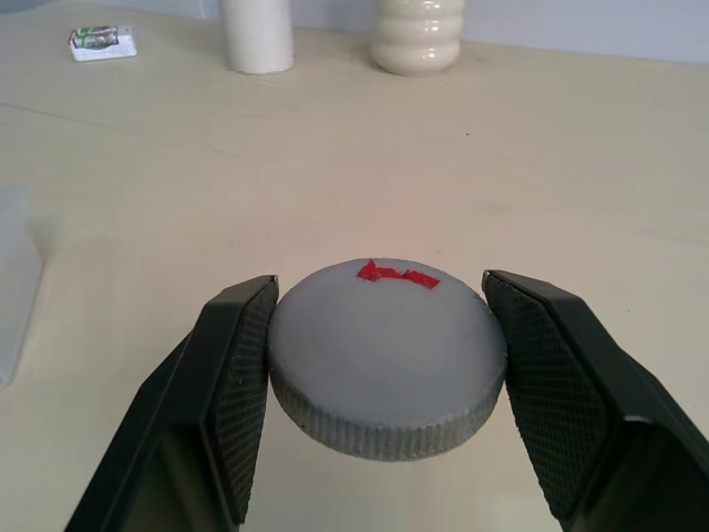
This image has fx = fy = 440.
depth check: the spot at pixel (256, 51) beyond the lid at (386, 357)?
Yes.
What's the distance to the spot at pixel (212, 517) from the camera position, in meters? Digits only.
0.062
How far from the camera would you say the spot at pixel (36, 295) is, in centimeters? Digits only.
22.4
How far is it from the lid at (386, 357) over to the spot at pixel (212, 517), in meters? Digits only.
0.036
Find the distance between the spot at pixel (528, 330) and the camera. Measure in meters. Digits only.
0.078
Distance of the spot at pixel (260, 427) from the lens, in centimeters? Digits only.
8.0
